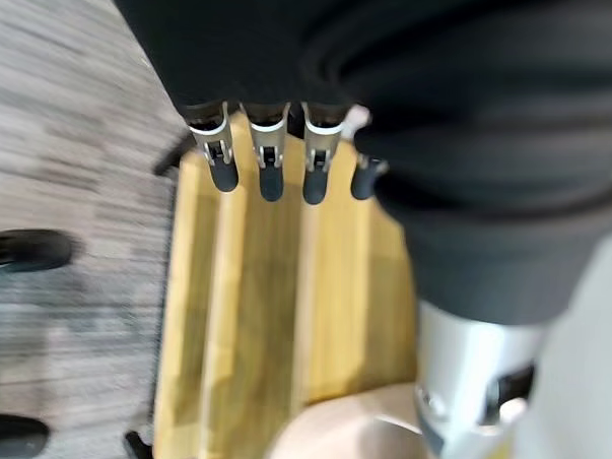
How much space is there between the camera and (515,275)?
69 millimetres

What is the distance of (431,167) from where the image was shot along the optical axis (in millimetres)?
60

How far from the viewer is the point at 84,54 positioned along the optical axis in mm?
595

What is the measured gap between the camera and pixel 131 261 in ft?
1.945

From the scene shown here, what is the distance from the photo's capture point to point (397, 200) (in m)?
0.074

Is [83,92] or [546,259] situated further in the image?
[83,92]

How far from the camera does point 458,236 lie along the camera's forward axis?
66mm

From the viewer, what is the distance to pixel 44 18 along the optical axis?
1.853 feet

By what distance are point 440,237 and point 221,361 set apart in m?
0.394

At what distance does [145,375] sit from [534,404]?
1.999 ft

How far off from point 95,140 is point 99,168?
50mm

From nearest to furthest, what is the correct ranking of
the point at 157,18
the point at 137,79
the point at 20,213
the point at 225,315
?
the point at 157,18, the point at 225,315, the point at 20,213, the point at 137,79

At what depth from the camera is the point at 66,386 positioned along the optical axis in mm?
513

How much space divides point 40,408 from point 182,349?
0.227 meters

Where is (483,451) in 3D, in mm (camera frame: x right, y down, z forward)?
(76, 95, 126)

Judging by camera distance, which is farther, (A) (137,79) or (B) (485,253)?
(A) (137,79)

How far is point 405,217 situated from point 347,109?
0.149ft

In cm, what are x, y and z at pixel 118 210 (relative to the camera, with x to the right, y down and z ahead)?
(-34.4, -3.3, 59.1)

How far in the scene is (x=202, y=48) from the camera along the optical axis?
68mm

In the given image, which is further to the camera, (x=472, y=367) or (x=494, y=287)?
(x=472, y=367)

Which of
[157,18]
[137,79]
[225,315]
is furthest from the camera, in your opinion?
[137,79]

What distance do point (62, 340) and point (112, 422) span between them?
6.68 inches

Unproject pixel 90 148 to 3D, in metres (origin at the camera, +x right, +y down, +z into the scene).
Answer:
(-0.382, -0.143, 0.579)
